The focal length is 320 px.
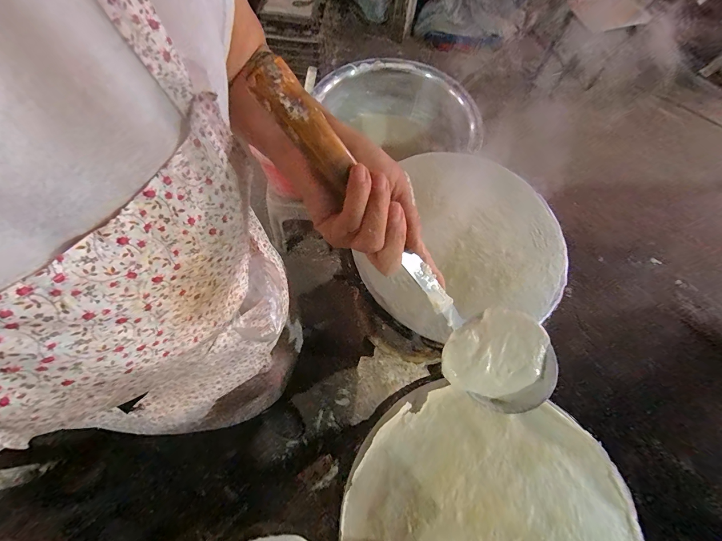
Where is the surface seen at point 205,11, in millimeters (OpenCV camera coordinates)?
(-104, -174, 215)

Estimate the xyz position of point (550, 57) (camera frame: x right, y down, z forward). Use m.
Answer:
(1.238, -1.395, 2.096)

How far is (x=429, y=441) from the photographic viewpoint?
1.464ft

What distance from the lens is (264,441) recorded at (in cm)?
119.6

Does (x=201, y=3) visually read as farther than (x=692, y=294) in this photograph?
No

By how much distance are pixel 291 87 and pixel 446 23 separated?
2632mm

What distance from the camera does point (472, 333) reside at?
316mm

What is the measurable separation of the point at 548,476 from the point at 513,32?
102.91 inches

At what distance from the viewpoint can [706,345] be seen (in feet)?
4.509

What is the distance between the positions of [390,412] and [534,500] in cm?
21.3

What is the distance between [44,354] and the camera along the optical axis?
171mm

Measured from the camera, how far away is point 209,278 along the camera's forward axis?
0.257 m

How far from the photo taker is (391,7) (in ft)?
7.097

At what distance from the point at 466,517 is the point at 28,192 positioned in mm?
527

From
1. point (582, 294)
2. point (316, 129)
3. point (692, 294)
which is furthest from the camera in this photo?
point (582, 294)

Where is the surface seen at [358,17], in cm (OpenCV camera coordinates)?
(-1.8, -179.4, 226.9)

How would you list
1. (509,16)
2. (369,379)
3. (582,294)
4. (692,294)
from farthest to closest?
(509,16) > (582,294) > (692,294) > (369,379)

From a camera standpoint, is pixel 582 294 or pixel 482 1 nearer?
pixel 582 294

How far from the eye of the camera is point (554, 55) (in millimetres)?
2072

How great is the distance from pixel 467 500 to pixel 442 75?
1.024m

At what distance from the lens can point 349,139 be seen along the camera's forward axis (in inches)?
9.35

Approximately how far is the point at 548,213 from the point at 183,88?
621mm
